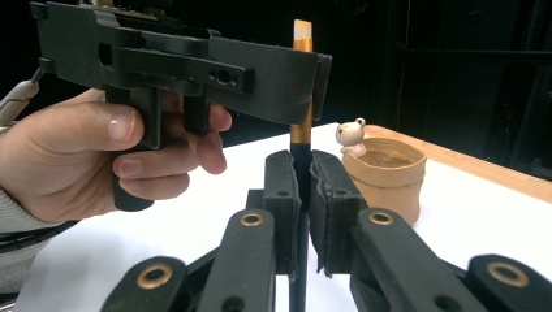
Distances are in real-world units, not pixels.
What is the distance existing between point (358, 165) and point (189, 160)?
0.156m

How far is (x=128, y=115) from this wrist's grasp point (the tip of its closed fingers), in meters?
0.081

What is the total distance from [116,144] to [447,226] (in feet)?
0.982

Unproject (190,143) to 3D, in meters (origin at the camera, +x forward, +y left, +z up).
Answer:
(0.161, 0.048, 0.007)

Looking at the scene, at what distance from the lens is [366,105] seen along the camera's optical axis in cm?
146.2

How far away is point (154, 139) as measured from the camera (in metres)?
0.135

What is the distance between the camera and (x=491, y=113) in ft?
4.179

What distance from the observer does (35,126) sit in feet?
0.452

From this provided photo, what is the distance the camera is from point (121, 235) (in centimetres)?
30.1

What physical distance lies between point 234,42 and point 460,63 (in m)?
1.494

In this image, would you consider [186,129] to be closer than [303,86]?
No

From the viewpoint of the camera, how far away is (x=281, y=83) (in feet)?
0.297

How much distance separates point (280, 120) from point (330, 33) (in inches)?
48.43

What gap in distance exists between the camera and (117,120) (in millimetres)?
126

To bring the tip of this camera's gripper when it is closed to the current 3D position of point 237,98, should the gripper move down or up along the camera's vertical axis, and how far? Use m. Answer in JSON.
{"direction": "up", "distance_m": 0.027}

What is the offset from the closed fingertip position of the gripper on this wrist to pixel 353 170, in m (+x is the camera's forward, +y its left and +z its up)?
(0.153, -0.064, -0.008)

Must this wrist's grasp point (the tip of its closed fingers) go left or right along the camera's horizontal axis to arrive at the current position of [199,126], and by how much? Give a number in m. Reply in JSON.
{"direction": "left", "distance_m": 0.048}

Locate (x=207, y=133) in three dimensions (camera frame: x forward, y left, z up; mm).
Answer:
(154, 37, 12)

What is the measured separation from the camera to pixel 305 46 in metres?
0.089

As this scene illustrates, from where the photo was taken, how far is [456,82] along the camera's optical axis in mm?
1303

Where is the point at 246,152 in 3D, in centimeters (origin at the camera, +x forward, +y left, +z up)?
(49.7, 5.0, 0.5)

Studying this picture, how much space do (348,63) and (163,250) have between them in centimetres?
123.4

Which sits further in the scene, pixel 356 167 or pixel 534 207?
pixel 534 207

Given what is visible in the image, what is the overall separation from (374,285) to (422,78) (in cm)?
153.3

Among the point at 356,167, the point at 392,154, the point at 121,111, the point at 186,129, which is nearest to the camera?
the point at 121,111

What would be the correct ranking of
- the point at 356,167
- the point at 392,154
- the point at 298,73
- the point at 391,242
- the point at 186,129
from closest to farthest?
1. the point at 391,242
2. the point at 298,73
3. the point at 186,129
4. the point at 356,167
5. the point at 392,154
